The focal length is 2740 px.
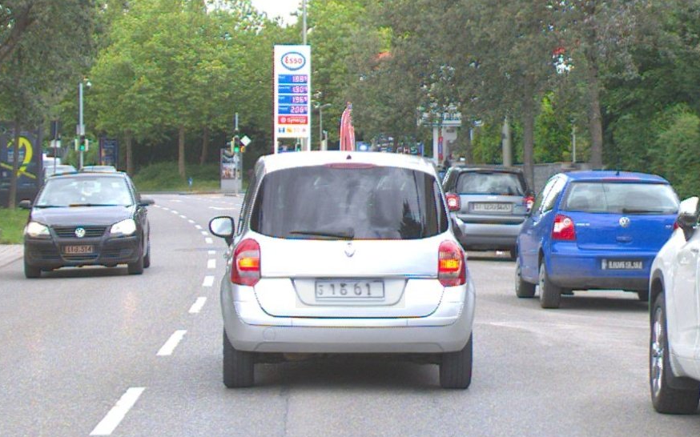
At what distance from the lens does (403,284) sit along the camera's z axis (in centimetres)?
1706

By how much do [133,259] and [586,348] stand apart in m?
15.7

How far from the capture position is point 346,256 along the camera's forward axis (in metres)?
17.1

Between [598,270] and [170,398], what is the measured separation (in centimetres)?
1104

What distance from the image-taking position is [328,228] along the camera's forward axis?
17024 millimetres

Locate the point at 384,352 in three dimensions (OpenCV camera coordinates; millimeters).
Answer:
(220, 833, 17118)

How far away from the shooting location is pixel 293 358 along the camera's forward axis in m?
17.1

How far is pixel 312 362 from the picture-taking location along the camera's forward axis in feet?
56.2

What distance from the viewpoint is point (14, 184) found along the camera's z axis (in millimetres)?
68155

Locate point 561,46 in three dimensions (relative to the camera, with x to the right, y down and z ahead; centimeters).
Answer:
(345, -281, 4490)

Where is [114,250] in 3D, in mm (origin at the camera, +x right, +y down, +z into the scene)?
(-3252, 445, 38104)

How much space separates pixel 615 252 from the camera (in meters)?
28.6

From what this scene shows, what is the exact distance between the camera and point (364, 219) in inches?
673

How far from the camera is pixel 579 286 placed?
28.6 meters
